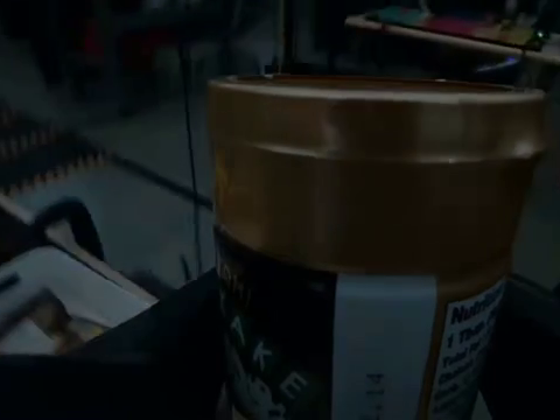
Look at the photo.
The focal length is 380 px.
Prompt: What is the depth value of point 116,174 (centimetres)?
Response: 248 centimetres.

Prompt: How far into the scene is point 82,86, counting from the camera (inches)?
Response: 141 inches.

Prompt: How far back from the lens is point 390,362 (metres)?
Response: 0.06 metres.

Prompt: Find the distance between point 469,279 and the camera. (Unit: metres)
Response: 0.06 metres.

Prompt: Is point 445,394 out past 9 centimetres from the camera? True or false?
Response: False.

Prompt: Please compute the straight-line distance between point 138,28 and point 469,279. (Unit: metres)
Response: 3.96 metres.

